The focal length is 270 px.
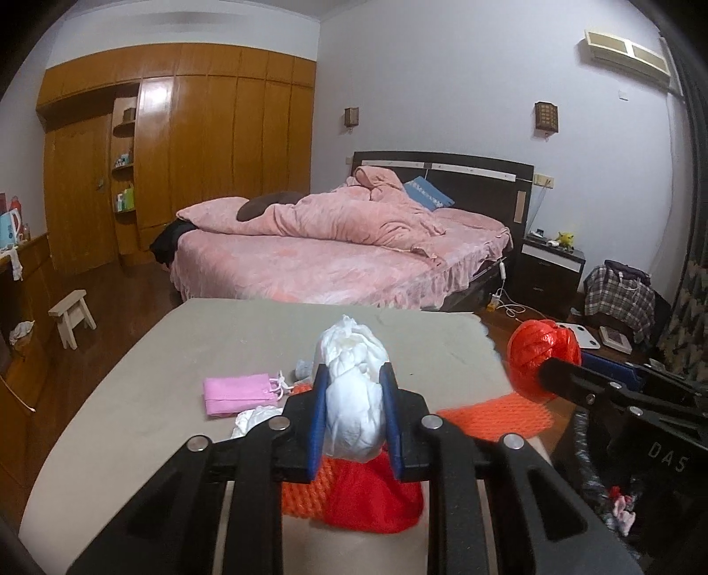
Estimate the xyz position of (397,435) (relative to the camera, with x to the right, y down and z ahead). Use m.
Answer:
(0.014, 0.042, 0.077)

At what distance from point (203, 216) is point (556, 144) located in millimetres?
2552

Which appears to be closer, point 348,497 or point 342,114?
point 348,497

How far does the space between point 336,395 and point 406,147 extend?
9.145 feet

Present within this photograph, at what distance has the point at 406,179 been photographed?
240.1 cm

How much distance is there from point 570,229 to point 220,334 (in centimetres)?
227.7

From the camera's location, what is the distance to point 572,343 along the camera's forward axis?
0.387 feet

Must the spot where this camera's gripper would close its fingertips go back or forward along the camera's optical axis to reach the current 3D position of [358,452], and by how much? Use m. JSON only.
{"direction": "back", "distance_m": 0.033}

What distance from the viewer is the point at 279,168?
3053 mm

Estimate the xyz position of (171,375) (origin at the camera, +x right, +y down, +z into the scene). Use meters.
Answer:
(-0.245, 0.099, 0.295)

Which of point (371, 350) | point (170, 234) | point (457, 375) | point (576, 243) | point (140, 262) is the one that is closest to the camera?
point (371, 350)

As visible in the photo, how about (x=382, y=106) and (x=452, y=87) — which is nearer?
(x=452, y=87)

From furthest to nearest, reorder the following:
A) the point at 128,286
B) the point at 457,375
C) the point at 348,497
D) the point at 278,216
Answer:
the point at 128,286 → the point at 278,216 → the point at 457,375 → the point at 348,497

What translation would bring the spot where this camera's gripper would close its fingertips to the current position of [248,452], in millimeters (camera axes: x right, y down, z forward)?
(-30, 9, -65)

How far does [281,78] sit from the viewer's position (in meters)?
2.457

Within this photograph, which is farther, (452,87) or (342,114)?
(342,114)

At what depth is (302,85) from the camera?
2685 millimetres

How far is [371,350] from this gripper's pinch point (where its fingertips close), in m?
0.015

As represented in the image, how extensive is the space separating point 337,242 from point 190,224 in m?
0.996

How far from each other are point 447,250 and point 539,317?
3.159 feet

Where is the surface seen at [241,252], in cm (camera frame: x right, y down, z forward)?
(-40.8, -18.0, 92.1)

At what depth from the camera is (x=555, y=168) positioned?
4.834 feet

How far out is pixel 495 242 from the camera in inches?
60.69

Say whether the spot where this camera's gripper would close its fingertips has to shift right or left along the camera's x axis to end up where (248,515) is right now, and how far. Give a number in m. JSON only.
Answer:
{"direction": "left", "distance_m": 0.024}

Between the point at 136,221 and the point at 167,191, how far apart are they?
49.9cm

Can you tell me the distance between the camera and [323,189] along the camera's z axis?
3333mm

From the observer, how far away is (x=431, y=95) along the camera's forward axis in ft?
6.378
